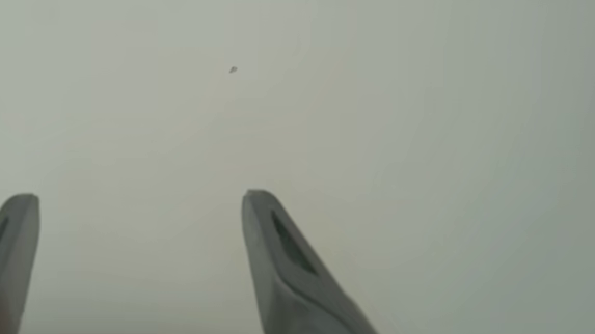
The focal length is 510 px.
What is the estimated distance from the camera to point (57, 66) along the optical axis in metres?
0.40

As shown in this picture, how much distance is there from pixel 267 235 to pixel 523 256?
65.4cm

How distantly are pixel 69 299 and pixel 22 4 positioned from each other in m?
0.30

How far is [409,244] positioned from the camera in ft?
2.05

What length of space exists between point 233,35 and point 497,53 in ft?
0.89

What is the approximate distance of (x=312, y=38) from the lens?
1.590 feet

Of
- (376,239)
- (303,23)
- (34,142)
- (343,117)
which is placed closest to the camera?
(34,142)

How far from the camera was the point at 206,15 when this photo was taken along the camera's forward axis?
1.431ft

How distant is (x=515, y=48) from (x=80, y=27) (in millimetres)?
422

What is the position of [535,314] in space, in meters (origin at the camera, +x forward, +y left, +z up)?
(0.739, -0.288, -0.185)

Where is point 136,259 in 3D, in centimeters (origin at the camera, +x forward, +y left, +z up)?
(50.5, 16.2, -9.6)

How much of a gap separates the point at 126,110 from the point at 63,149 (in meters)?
0.07

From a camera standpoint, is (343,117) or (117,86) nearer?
(117,86)

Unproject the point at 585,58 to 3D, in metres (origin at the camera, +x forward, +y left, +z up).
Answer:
(0.604, -0.284, 0.111)

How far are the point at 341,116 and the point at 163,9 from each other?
205 mm

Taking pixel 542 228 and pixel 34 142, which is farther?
pixel 542 228

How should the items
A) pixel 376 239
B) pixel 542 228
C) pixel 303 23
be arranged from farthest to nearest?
pixel 542 228 > pixel 376 239 > pixel 303 23

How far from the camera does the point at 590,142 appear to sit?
652 millimetres

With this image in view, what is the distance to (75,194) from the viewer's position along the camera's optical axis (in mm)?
451

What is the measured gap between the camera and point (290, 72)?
1.603 feet

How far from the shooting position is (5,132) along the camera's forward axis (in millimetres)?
404

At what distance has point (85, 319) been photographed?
50.8cm

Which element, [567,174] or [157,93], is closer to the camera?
[157,93]
